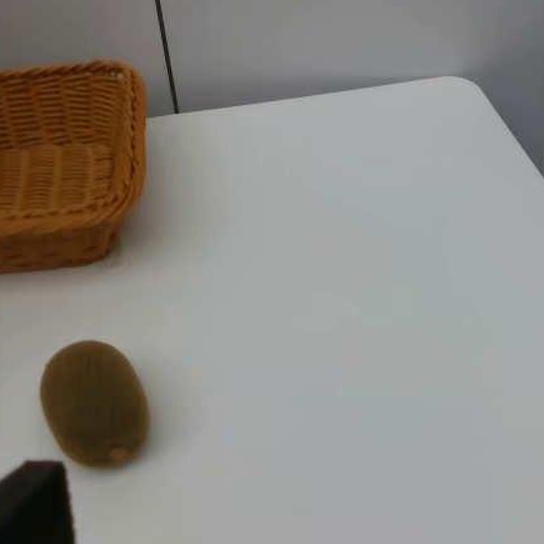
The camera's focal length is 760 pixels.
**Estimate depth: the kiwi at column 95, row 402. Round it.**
39 centimeters

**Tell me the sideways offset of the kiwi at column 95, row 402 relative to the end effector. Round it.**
left: 11 centimeters

